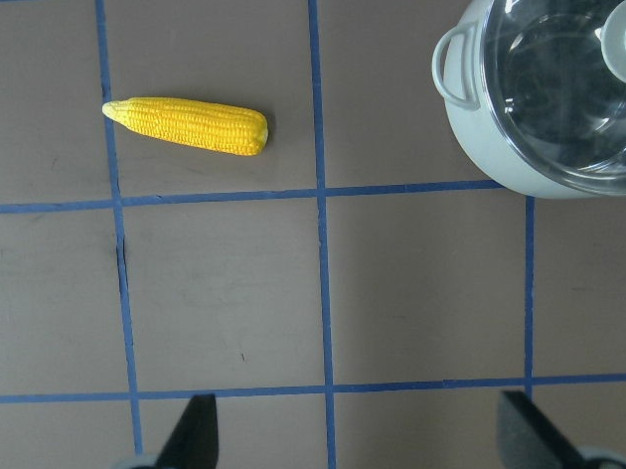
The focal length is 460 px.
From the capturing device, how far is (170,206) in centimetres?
54.1

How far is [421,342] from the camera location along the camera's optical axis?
1.793 ft

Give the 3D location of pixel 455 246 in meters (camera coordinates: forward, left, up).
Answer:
(0.533, -0.166, -0.014)

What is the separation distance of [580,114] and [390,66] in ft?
0.67

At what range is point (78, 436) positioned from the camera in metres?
0.57

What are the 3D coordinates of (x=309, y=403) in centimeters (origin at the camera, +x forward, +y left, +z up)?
(55.9, 0.4, -20.6)

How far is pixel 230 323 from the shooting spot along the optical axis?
552mm

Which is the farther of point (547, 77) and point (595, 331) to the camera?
point (595, 331)

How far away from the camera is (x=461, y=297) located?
1.769 feet

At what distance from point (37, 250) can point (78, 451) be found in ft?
0.84

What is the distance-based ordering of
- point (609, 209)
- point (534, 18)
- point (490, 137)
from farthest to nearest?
1. point (609, 209)
2. point (534, 18)
3. point (490, 137)

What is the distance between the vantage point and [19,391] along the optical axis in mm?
572

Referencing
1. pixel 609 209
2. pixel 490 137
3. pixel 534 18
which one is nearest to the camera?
pixel 490 137

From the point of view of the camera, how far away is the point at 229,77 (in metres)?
0.52

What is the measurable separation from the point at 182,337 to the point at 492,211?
0.40 m

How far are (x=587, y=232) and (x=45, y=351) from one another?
66.2 cm

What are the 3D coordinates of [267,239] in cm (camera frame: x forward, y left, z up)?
(54.0, 5.3, -0.6)

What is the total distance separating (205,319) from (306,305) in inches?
4.84

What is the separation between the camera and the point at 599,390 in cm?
54.5

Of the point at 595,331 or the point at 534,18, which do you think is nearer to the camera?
the point at 534,18

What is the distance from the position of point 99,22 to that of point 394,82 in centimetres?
34.0

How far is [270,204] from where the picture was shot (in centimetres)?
53.6
